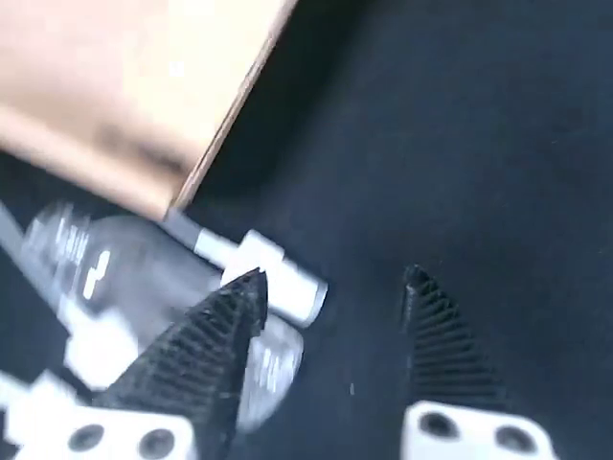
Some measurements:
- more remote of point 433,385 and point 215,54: point 215,54
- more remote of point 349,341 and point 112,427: point 349,341
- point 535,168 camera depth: 206mm
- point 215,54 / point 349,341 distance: 139mm
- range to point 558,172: 208mm
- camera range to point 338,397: 205mm
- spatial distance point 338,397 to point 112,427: 145mm
